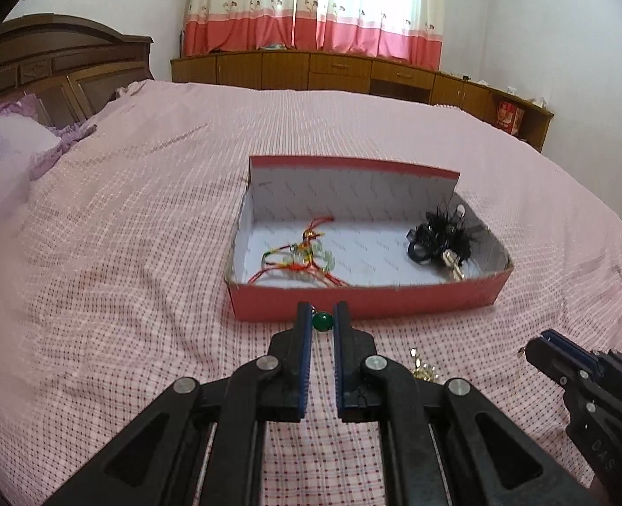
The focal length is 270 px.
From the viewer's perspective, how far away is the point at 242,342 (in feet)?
0.67

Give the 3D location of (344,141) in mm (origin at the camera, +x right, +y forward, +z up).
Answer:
(76, 571, 253)

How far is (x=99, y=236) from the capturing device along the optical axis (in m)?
0.28

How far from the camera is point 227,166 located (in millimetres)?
432

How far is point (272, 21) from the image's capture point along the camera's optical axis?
1.63 m

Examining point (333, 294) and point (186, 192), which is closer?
point (333, 294)

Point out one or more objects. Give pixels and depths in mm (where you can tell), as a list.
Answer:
- wooden headboard (63, 66)
- red box (369, 303): 208 mm
- pink checked bedspread (128, 250): 250 mm

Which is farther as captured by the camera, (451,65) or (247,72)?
(451,65)

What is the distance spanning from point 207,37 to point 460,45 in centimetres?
249.1

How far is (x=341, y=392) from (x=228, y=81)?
89.91 inches

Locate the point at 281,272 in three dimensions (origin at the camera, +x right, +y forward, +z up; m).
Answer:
(-0.029, 0.267, -0.019)

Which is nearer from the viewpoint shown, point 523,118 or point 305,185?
point 305,185

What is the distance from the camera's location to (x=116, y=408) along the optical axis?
130mm

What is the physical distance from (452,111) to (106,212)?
1.52m

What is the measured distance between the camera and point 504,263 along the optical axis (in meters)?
0.23

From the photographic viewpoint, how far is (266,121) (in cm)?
66.6

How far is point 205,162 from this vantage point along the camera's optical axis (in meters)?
0.45

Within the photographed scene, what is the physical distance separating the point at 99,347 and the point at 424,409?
0.24 m
